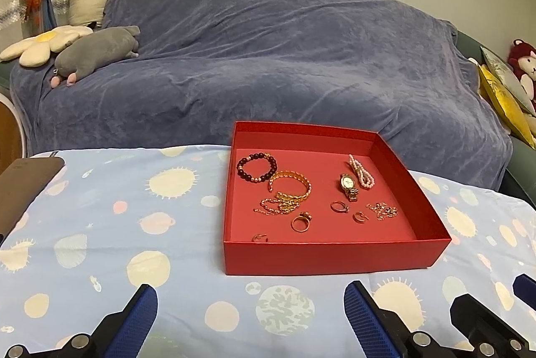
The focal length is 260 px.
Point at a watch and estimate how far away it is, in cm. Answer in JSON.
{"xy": [349, 188], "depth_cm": 33.2}
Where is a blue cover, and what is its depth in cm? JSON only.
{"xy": [235, 45], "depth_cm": 93.3}
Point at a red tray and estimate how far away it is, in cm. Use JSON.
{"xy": [391, 247], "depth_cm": 21.9}
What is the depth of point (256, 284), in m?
0.24
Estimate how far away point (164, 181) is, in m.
0.34
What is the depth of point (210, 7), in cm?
92.1
